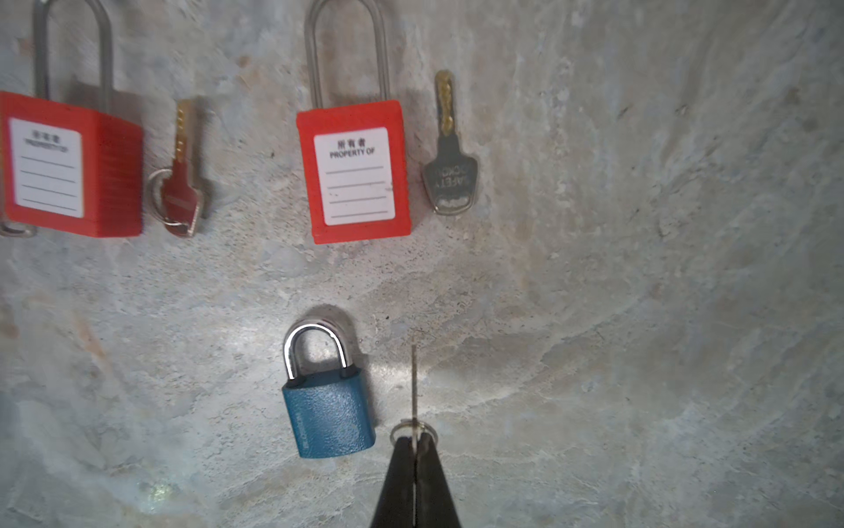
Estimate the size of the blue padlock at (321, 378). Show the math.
Real size ≈ 6.1 cm
Edge pixels: (307, 319), (339, 455)
Size in the image = √((339 − 307)² + (455 − 319)²) = 140 px
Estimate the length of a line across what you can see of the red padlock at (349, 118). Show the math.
Real size ≈ 3.9 cm
Edge pixels: (296, 124), (402, 114)
Size in the image = √((402 − 296)² + (124 − 114)²) = 106 px
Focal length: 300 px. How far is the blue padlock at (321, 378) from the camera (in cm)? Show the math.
Depth = focal length × real size ÷ size in the image = 300 × 6.1 ÷ 140 = 13.1 cm
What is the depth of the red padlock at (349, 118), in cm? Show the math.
Depth = focal length × real size ÷ size in the image = 300 × 3.9 ÷ 106 = 11.0 cm
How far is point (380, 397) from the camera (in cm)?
14.9
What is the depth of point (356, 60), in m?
0.122
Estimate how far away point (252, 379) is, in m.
0.150
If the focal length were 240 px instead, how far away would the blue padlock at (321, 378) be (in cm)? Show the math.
Depth = focal length × real size ÷ size in the image = 240 × 6.1 ÷ 140 = 10.5 cm
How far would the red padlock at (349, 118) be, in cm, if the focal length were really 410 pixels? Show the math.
Depth = focal length × real size ÷ size in the image = 410 × 3.9 ÷ 106 = 15.1 cm
